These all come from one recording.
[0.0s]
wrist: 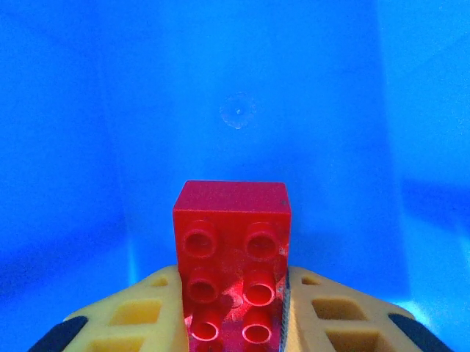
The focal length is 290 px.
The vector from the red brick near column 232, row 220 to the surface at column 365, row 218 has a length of 70mm.
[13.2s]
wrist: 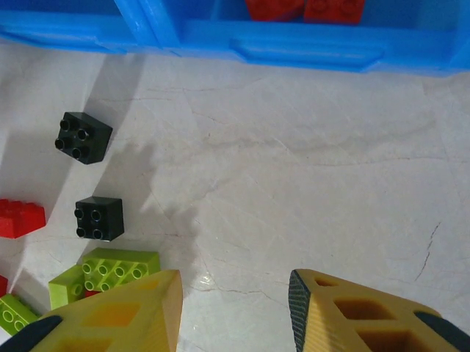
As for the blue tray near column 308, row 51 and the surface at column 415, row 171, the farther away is the surface at column 415, row 171.
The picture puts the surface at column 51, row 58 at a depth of 236mm.
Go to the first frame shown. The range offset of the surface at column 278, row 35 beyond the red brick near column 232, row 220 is 45mm.
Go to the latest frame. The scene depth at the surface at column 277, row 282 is 228mm.
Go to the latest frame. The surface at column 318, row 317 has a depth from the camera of 65mm.
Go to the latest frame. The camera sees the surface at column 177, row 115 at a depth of 220mm.
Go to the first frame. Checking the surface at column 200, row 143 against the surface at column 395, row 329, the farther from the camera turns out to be the surface at column 200, row 143.
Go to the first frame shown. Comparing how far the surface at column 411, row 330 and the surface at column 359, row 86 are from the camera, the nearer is the surface at column 411, row 330.
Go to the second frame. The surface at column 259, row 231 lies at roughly 223mm from the camera.
